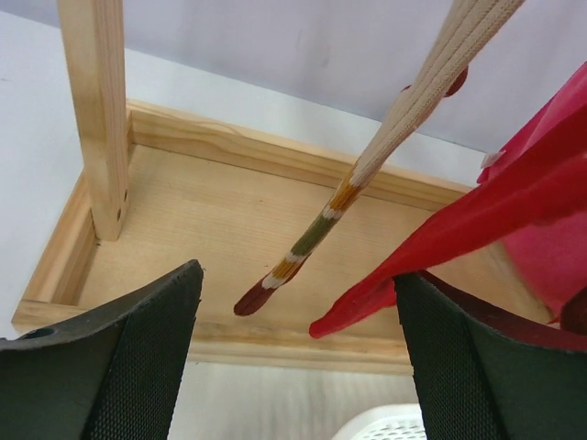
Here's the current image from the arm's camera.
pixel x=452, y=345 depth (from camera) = 0.092 metres
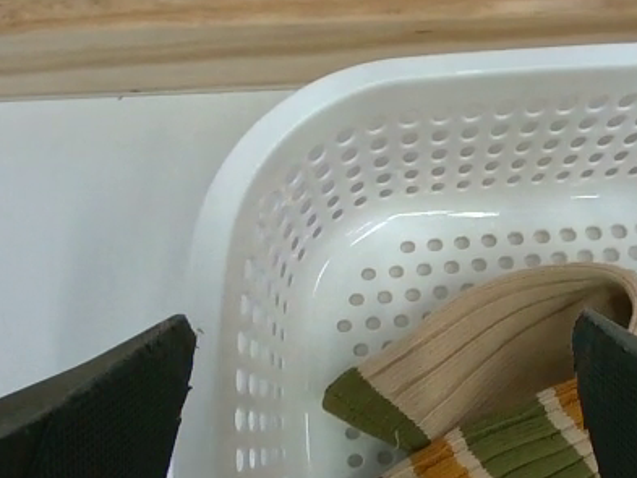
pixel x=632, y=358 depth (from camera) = 0.106 metres
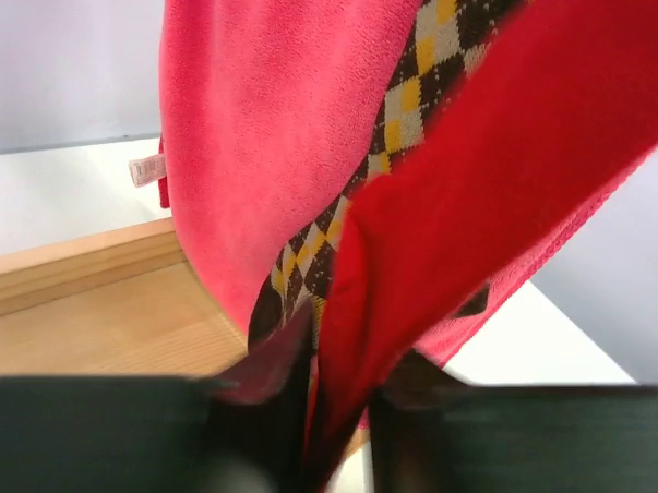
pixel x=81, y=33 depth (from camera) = 0.405 metres
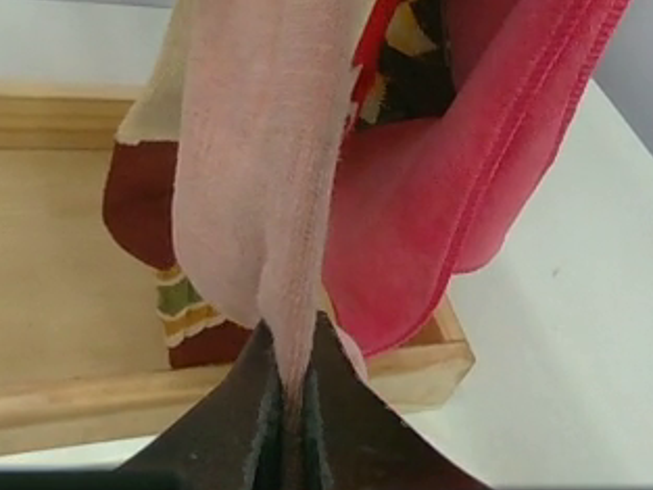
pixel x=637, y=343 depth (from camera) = 0.606 metres
